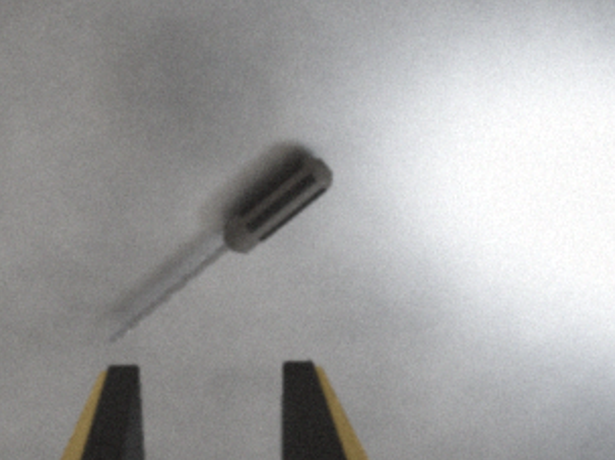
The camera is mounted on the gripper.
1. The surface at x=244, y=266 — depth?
About 199mm.
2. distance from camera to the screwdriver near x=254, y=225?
About 178mm.
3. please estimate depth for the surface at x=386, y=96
About 181mm.
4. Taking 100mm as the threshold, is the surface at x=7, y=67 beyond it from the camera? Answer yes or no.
Yes.
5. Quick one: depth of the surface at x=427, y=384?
About 239mm.
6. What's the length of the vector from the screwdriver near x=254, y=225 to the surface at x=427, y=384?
About 108mm.
